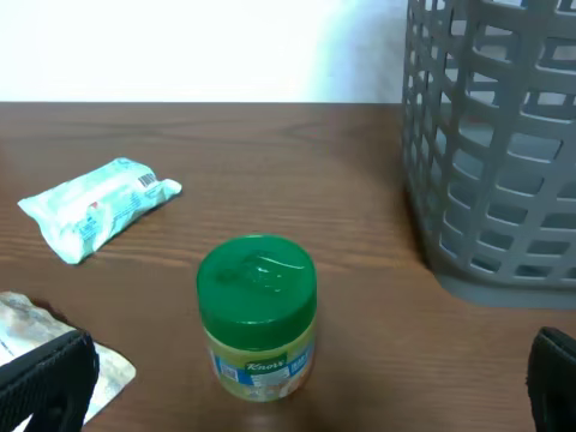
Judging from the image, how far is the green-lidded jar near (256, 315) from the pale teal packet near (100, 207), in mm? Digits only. 223
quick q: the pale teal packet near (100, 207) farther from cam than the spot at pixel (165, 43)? no
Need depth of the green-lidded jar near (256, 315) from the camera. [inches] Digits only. 7.6
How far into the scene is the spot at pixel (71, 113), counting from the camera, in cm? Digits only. 59.2
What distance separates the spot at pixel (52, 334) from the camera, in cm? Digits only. 24.6
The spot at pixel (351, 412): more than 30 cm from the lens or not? no
